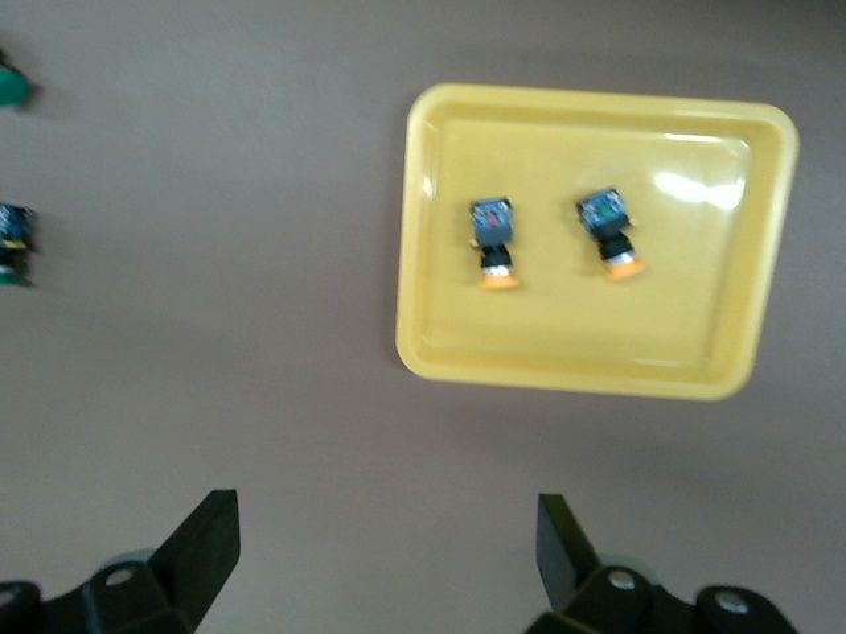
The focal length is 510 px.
Operator: How far left or right should I steer the arm to line up with the yellow tray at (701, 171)?
Robot: 27 centimeters right
Operator: image from the wrist: is it up or down to get on the yellow tray
Robot: up
Operator: How far does the hand need to go straight ahead to be even with the yellow tray?
Robot: ~32 centimeters
